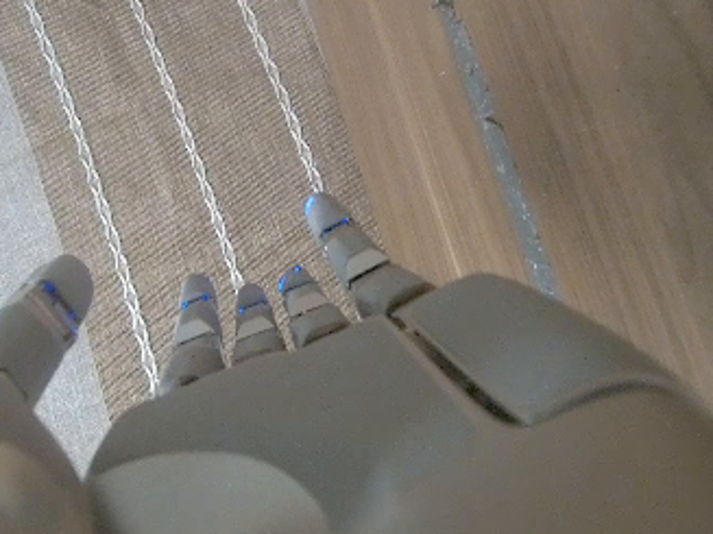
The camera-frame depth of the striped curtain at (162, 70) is forty-eight centimetres.
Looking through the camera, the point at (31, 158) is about forty-five centimetres away.
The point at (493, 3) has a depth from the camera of twenty-two centimetres.
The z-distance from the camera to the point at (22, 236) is forty-four centimetres.
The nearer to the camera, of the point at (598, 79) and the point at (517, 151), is the point at (598, 79).
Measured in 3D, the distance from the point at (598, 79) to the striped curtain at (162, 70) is forty-three centimetres.
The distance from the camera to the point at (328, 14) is forty-four centimetres.
